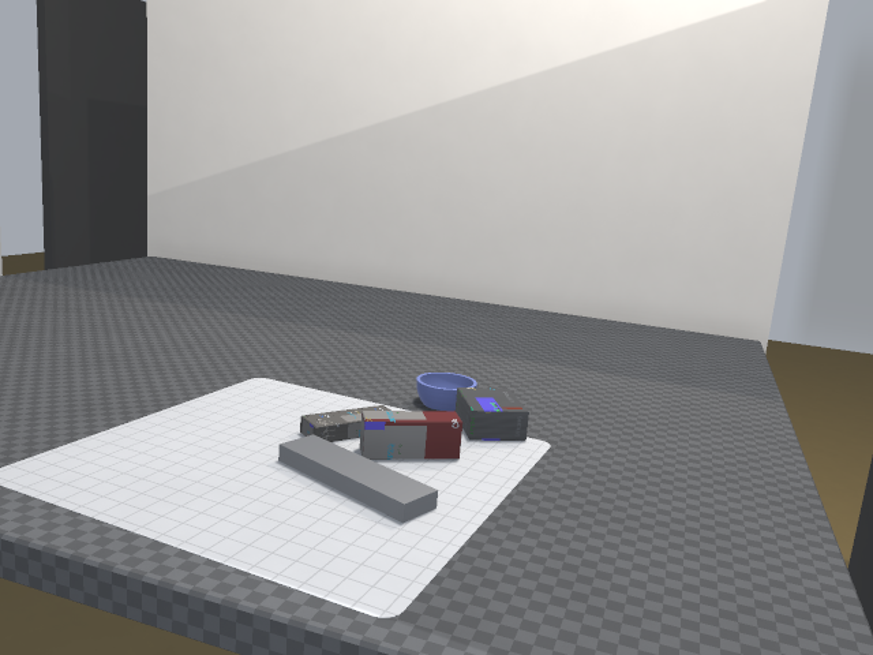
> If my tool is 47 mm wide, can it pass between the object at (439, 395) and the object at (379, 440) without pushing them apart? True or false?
True.
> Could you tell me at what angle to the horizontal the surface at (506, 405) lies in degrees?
2 deg.
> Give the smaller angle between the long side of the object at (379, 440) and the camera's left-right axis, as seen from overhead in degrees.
11 deg.
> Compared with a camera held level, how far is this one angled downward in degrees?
12 deg.
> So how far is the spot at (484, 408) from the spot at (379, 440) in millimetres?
109 mm.
